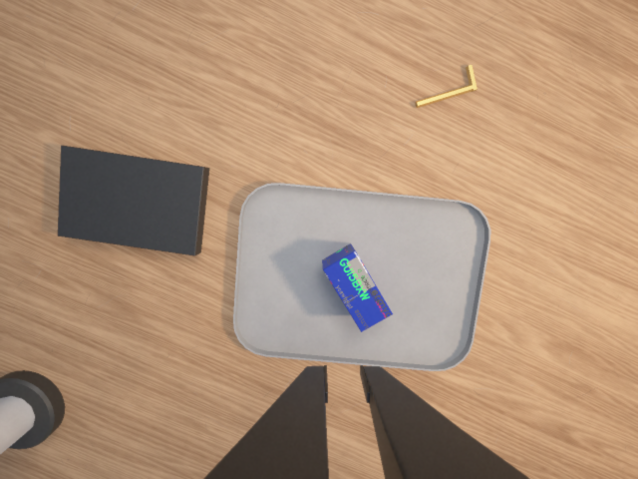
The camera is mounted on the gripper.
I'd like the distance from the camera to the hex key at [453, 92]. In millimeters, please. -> 355 millimetres
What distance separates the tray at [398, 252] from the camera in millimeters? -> 383 millimetres
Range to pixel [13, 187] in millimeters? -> 373 millimetres
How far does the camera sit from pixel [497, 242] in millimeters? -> 385 millimetres
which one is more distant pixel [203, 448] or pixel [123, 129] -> pixel [203, 448]
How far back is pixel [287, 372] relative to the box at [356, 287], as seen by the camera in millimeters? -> 68 millimetres
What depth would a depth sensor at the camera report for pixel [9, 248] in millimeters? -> 383 millimetres
